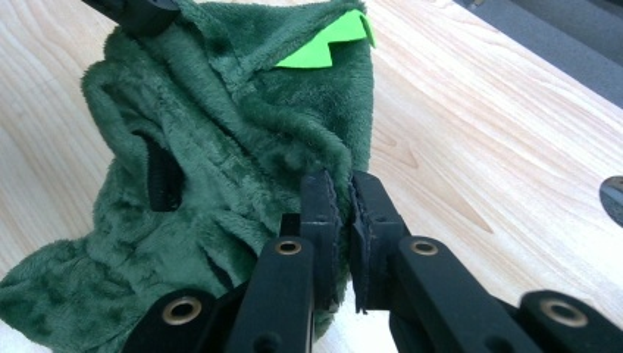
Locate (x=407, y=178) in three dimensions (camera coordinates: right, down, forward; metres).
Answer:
(0.076, 0.002, 0.250)

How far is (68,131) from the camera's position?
0.26 meters

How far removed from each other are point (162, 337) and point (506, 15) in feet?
4.90

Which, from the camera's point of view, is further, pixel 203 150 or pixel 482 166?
pixel 482 166

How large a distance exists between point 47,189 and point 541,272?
14.30 inches

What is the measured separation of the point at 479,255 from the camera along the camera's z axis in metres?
0.23

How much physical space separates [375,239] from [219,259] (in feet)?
0.24

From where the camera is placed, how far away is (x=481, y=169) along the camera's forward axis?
0.839 ft

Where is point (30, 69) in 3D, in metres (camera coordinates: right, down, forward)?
(-0.251, -0.095, 0.284)

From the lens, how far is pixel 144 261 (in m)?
0.17

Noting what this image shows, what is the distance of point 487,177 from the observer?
253 mm

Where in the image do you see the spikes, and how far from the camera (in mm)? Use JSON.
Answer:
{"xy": [323, 40], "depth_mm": 113}

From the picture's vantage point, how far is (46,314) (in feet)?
0.56

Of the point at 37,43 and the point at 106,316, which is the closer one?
the point at 106,316

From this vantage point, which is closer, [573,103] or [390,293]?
[390,293]

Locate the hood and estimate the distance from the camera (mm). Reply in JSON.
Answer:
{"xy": [199, 177], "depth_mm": 149}

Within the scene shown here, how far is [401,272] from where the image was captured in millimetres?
67

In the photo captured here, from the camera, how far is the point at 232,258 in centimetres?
12.1

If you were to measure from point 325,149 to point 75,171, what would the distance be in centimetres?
23.6
